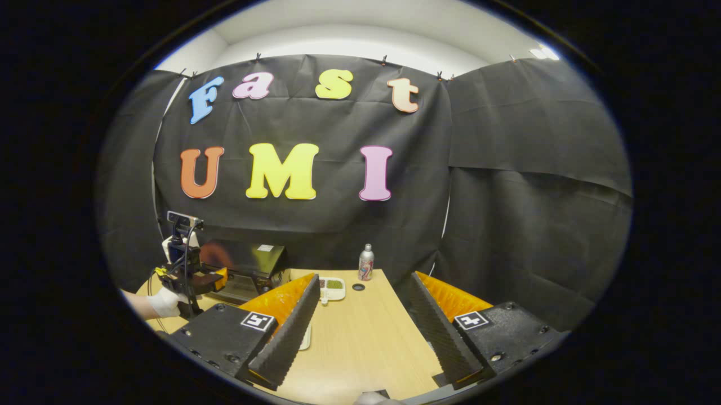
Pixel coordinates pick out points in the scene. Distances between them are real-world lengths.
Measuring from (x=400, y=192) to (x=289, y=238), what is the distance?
61.0 centimetres

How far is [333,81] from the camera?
76.9 centimetres

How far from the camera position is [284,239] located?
809mm

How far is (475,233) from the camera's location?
72.0cm

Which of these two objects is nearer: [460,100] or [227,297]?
[227,297]

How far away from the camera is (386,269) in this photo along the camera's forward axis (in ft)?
3.098

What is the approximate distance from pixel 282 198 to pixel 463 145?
0.968 m

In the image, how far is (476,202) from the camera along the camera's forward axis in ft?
2.368

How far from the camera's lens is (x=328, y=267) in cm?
87.5

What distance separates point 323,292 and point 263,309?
2.016 feet

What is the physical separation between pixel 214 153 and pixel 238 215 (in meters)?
0.390

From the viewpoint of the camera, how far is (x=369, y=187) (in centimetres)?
84.9

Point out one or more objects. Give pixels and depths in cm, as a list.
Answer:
- white tray [332, 287]: 65.4 cm
- bottle [366, 263]: 71.7 cm

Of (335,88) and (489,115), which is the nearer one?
(489,115)

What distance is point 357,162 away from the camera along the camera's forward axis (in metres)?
0.835

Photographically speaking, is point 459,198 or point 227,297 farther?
point 459,198

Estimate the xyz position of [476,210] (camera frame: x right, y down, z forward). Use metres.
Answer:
(0.542, 0.017, 0.721)

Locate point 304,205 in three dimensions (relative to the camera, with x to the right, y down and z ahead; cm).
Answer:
(-26.7, -0.7, 81.5)
